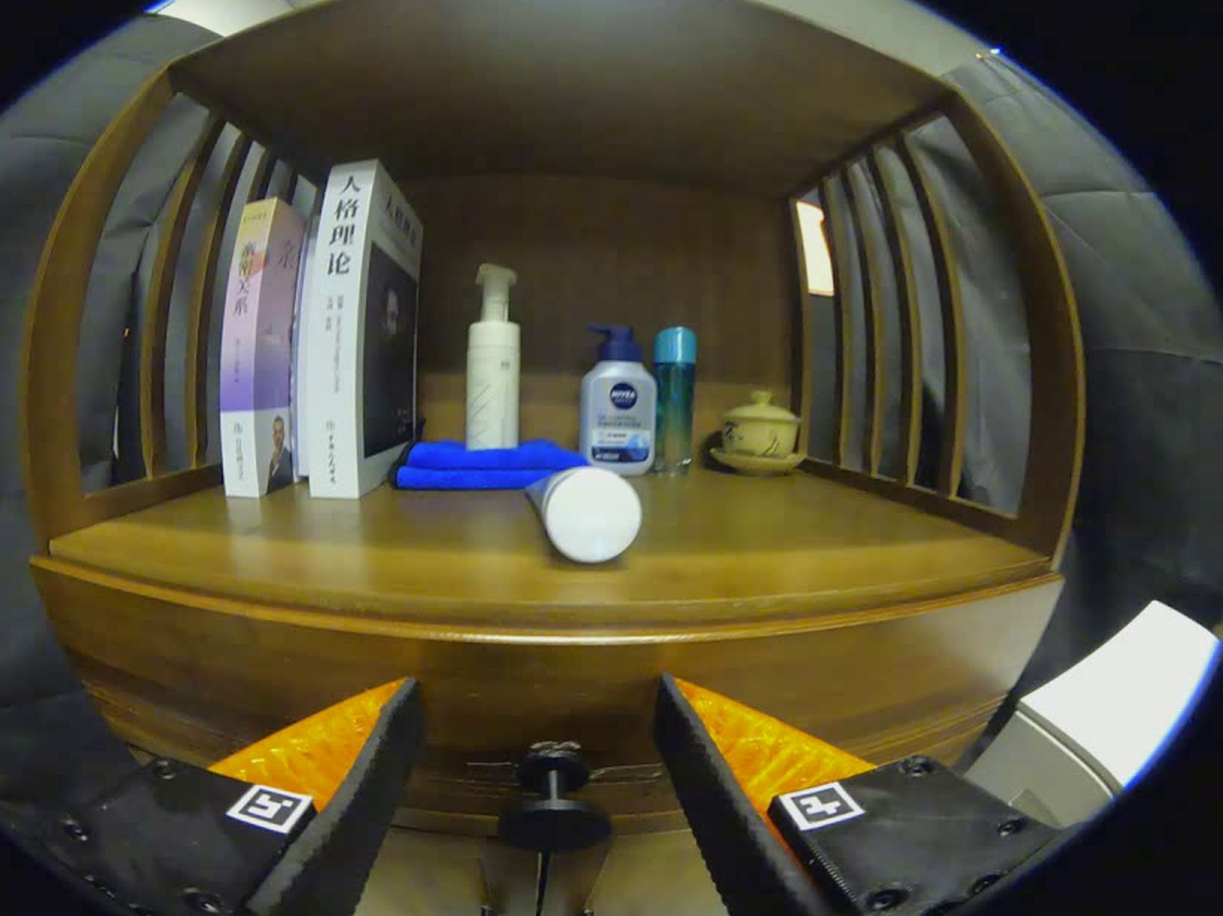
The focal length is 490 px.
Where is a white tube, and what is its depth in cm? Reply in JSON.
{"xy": [583, 497], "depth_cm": 18.2}
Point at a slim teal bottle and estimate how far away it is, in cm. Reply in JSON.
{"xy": [676, 345], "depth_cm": 37.3}
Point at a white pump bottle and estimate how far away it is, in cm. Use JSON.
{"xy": [491, 333], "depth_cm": 36.3}
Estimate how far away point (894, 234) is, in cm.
25.5
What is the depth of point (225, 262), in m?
0.272
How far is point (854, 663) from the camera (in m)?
0.148
